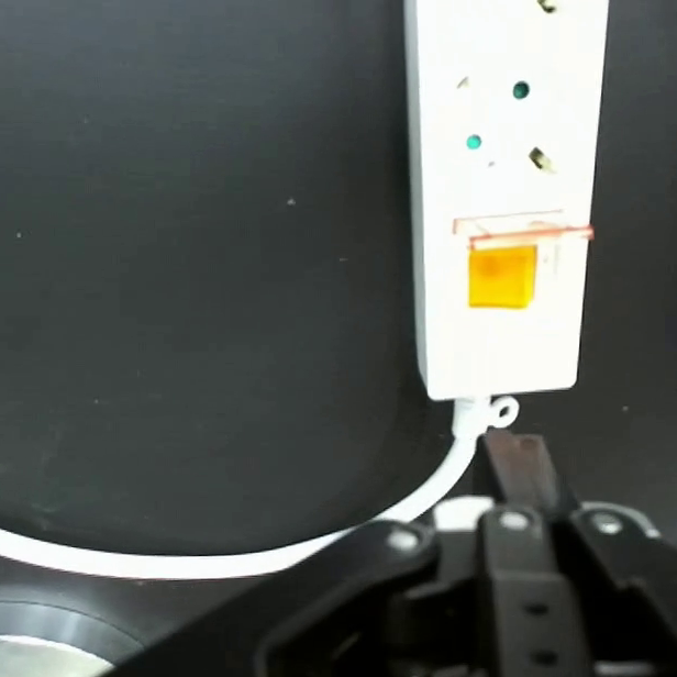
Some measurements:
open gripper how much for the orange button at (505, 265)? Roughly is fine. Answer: Looks like 2cm.
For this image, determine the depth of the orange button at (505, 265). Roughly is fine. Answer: The depth is 24cm.
